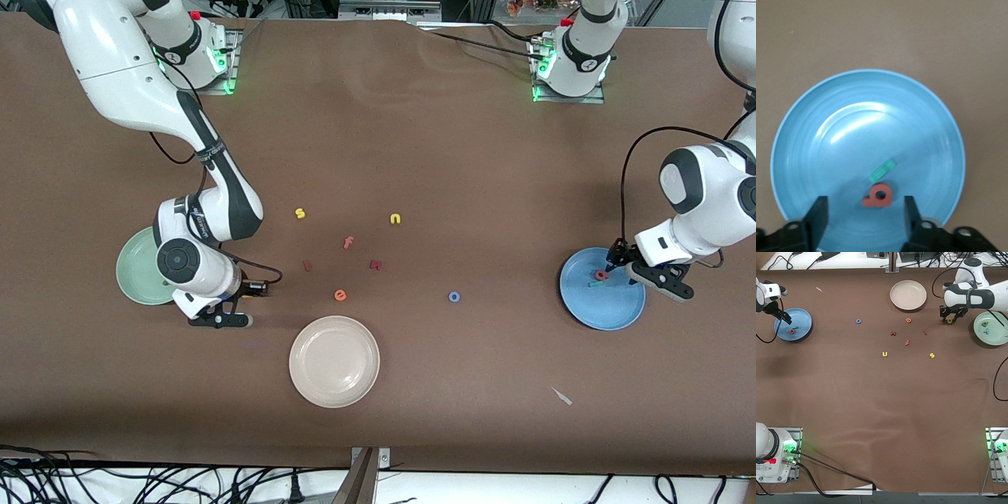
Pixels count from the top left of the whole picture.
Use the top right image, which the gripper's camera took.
What is the projected distance from the fingertips to the blue plate located at (813, 131) along the approach direction in centimeters? Digits only. 6.3
Lateral offset direction of the blue plate located at (813, 131) relative to the TCP: left or right? left
